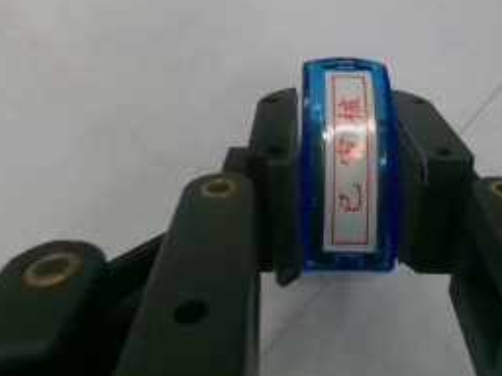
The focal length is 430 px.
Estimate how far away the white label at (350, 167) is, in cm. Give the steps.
Real size ≈ 4.5 cm
Opposite edges: (350, 73), (350, 251)
Size in the image = 251 − 73 = 178 px
Depth = focal length × real size ÷ size in the image = 430 × 4.5 ÷ 178 = 10.9 cm
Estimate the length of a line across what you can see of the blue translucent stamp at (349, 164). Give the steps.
Real size ≈ 5.4 cm
Opposite edges: (349, 59), (349, 269)
Size in the image = 269 − 59 = 210 px
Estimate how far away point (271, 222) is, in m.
0.091
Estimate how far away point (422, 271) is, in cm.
9.5
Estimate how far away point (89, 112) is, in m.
0.156
